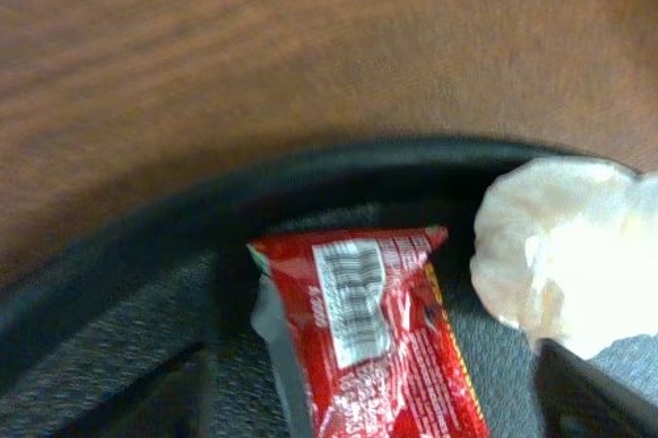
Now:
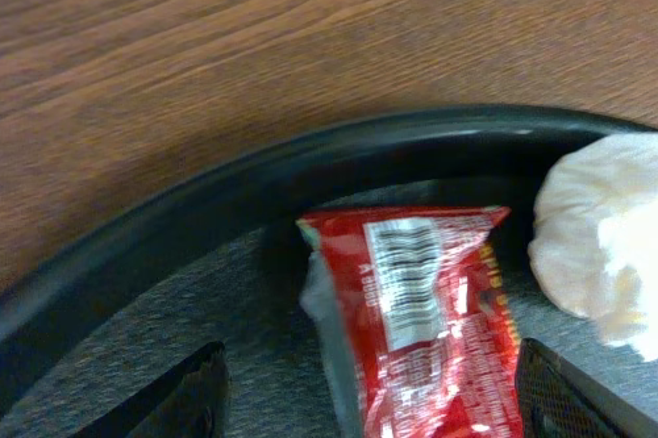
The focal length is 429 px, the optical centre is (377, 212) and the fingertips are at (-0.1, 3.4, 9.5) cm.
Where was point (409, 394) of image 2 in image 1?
[359, 409]
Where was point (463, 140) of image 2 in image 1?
[403, 167]
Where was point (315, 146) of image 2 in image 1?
[263, 175]
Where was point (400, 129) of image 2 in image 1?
[345, 158]
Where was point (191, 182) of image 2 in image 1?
[142, 212]
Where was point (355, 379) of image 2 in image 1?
[307, 397]
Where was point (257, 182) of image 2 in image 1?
[206, 211]
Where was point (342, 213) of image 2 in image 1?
[291, 238]
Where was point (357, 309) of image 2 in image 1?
[306, 330]
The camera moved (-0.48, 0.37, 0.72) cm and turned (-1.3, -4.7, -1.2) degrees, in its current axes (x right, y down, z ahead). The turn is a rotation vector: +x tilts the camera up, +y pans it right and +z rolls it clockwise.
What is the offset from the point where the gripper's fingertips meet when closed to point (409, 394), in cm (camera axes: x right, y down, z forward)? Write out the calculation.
Same point in image 1: (359, 409)
Lens distortion: small
With the camera's turn undone = (359, 409) rotated by (1.3, 4.7, 1.2) degrees = (390, 397)
Shift in x = 390 - 409 = -19 px
Pixels from centre = 390 - 377 = 13 px
Depth = (focal length × move right - pixels from centre × move ahead) / shift = (429 × (-0.48) - 13 × 0.72) / (-19) = (-205.92 - 9.36) / (-19) = -215.28 / (-19) = 11.3 cm
Right of the camera = (x - centre x) × depth / focal length = (409 - 377) × 11.3 / 429 = 0.8 cm
Down from the camera = (y - centre y) × depth / focal length = (394 - 212) × 11.3 / 429 = 4.8 cm
Offset = (right, down, depth) - fingertips = (0.8, 4.8, 11.3) - (-0.1, 3.4, 9.5) = (0.9, 1.4, 1.8) cm
Would closing now pinch that exact spot? no
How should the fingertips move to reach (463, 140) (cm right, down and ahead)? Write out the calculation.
Same point in image 1: (403, 167)
Lens distortion: small
With the camera's turn undone = (403, 167) rotated by (1.3, 4.7, 1.2) degrees = (440, 158)
Shift in x = 440 - 463 = -23 px
Pixels from centre = 440 - 377 = 63 px
Depth = (focal length × move right - pixels from centre × move ahead) / shift = (429 × (-0.48) - 63 × 0.72) / (-23) = (-205.92 - 45.36) / (-23) = -251.28 / (-23) = 10.9 cm
Right of the camera = (x - centre x) × depth / focal length = (463 - 377) × 10.9 / 429 = 2.2 cm
Down from the camera = (y - centre y) × depth / focal length = (140 - 212) × 10.9 / 429 = -1.8 cm
Offset = (right, down, depth) - fingertips = (2.2, -1.8, 10.9) - (-0.1, 3.4, 9.5) = (2.3, -5.2, 1.4) cm
Would closing now pinch that exact spot? no
